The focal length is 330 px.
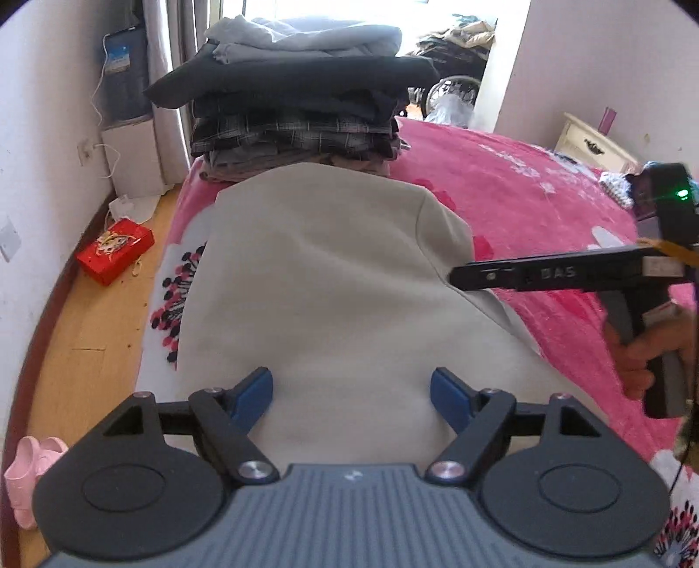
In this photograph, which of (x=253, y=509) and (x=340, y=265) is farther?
(x=340, y=265)

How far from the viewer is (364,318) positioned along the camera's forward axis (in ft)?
0.538

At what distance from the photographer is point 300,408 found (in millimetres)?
128

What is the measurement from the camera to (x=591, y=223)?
477 millimetres

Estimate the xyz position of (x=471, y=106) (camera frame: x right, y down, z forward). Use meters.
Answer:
(0.767, -1.233, 1.734)

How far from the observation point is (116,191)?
1.110 metres

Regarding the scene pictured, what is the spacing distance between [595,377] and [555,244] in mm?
218

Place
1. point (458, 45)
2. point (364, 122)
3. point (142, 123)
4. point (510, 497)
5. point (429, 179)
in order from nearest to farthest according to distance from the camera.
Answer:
point (510, 497), point (364, 122), point (429, 179), point (142, 123), point (458, 45)

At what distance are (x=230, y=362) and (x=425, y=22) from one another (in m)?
2.764

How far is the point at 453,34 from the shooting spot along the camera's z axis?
4.842 feet

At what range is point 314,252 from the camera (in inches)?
7.37

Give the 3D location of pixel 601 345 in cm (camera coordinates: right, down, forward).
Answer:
(27.0, 5.1, 27.4)

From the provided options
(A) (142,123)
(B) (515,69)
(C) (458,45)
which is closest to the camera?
(A) (142,123)

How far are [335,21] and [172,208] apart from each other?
1.105 metres

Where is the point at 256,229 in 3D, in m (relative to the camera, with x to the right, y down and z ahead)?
(-0.062, -0.044, 0.198)

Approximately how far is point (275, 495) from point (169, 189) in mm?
1508

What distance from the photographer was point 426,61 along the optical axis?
0.941 ft

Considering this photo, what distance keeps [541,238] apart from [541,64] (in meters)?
1.663

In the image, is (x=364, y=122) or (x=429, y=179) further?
(x=429, y=179)

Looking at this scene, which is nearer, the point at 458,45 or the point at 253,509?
the point at 253,509

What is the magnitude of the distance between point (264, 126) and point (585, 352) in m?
0.415

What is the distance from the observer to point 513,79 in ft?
4.364

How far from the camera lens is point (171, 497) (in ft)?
0.149
